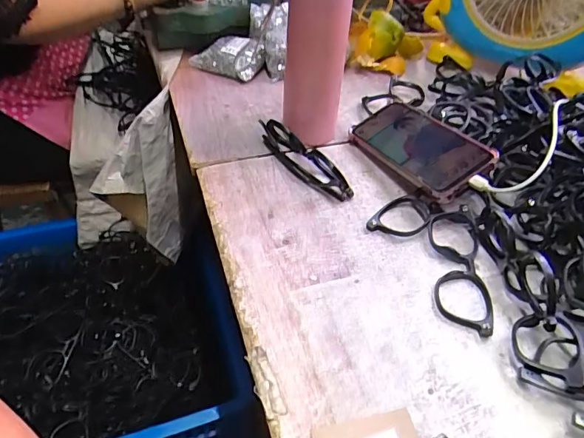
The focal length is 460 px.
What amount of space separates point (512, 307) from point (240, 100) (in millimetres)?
417

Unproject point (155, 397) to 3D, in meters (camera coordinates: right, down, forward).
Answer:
(-0.219, 0.286, 0.746)

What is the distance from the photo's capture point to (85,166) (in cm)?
81.8

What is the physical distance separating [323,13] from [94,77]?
56.5cm

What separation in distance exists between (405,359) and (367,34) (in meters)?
0.478

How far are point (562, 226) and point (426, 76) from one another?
382mm

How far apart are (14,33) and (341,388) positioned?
61.6 cm

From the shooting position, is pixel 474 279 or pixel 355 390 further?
pixel 474 279

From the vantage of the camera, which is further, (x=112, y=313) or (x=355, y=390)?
(x=112, y=313)

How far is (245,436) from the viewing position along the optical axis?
0.636m

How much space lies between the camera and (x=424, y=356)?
14.42 inches

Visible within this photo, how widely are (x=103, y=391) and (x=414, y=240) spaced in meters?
0.560

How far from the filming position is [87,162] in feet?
2.677

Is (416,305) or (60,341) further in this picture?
(60,341)

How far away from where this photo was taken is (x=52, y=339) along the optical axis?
0.744 m

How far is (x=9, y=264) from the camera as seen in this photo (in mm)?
877

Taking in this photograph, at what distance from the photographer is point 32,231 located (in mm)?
903

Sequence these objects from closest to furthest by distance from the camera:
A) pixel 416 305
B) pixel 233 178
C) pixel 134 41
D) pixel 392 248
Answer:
pixel 416 305
pixel 392 248
pixel 233 178
pixel 134 41

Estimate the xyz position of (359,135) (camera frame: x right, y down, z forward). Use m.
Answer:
(0.081, -0.099, 0.553)

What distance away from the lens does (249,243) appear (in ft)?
1.449

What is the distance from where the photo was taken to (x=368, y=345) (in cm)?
37.0

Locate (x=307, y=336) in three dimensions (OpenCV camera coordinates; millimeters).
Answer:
(13, 94, 375)

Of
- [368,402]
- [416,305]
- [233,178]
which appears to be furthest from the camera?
[233,178]
